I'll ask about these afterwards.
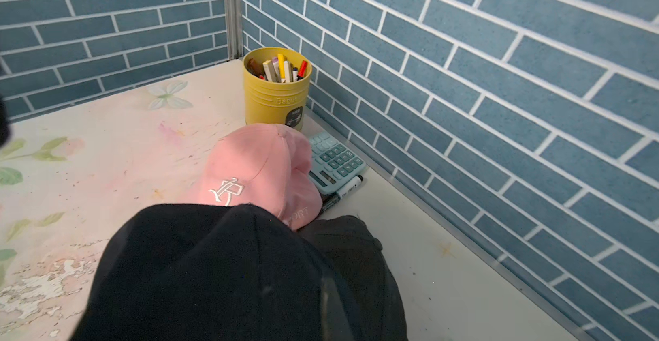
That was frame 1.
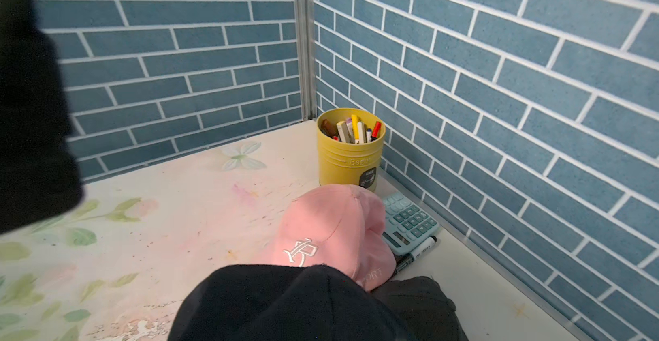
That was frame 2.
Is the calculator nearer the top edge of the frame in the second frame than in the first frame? no
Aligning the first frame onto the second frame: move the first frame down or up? down
